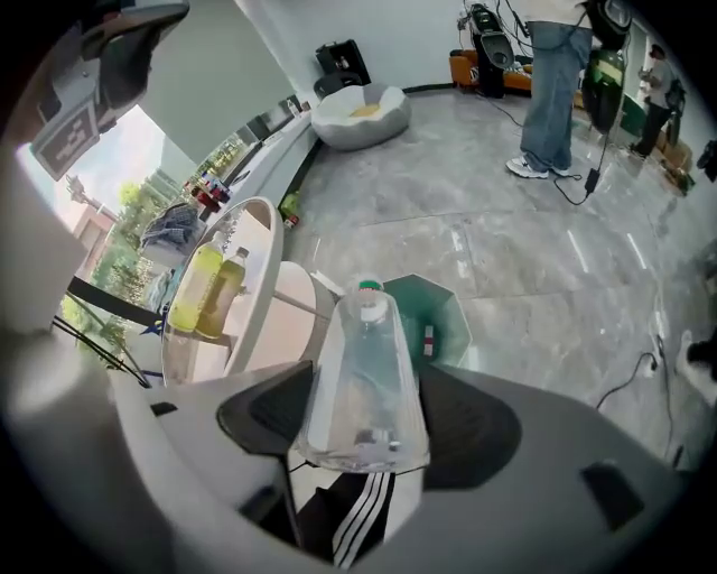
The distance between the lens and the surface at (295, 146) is 114.7 cm.
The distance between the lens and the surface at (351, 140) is 112.8 cm.
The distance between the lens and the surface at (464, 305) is 52.4 cm.
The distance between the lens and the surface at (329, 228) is 90.0 cm.
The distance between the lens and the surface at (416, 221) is 73.1 cm.
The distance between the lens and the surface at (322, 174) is 122.4 cm.
